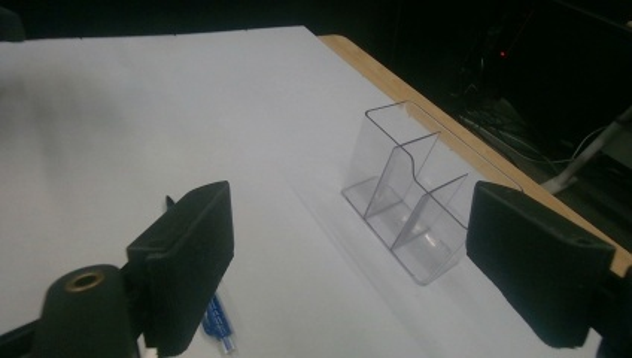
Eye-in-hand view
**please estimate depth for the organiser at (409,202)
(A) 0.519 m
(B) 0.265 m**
B

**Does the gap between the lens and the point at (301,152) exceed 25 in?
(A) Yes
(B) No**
B

